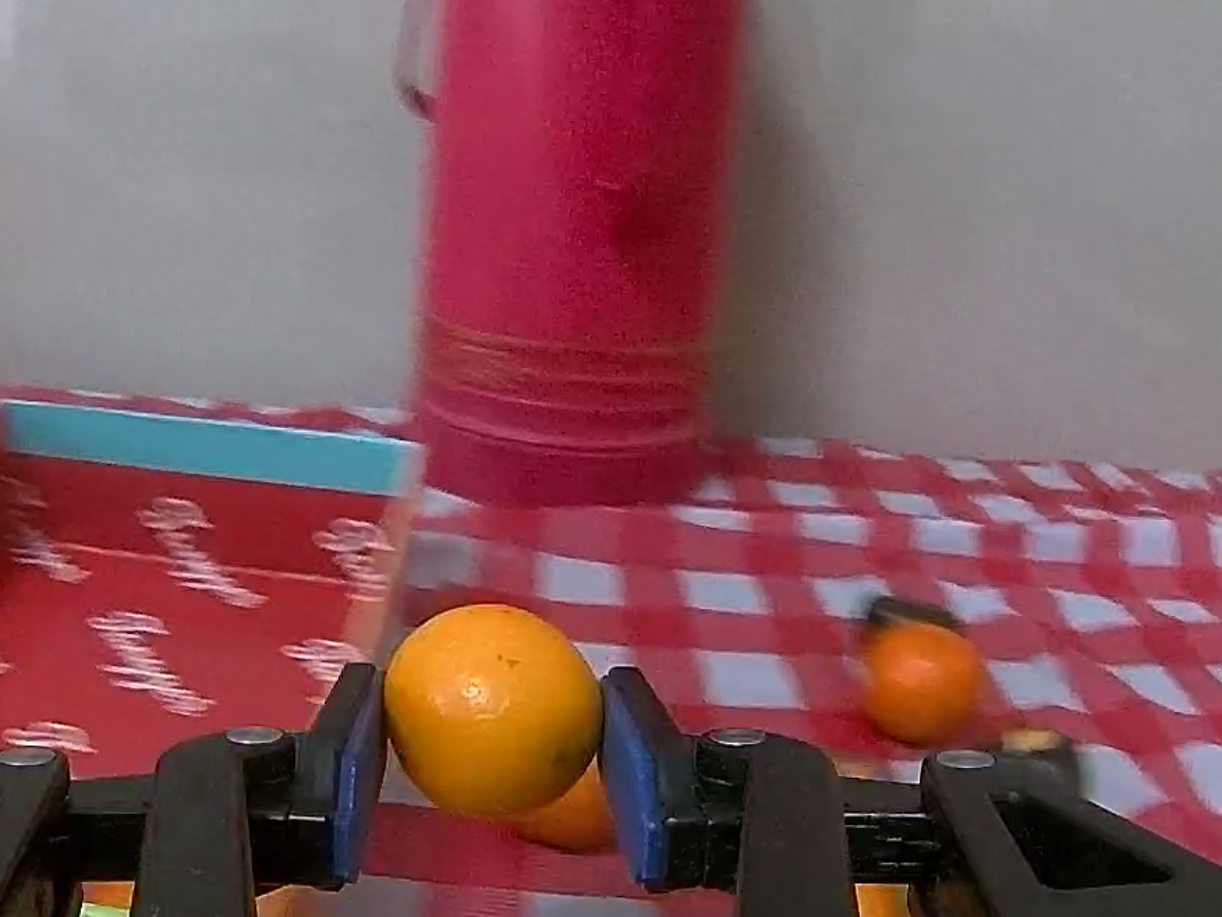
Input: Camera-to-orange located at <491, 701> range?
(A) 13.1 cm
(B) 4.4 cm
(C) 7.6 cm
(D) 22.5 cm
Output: (A) 13.1 cm
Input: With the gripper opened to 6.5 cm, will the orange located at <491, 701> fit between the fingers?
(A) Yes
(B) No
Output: (A) Yes
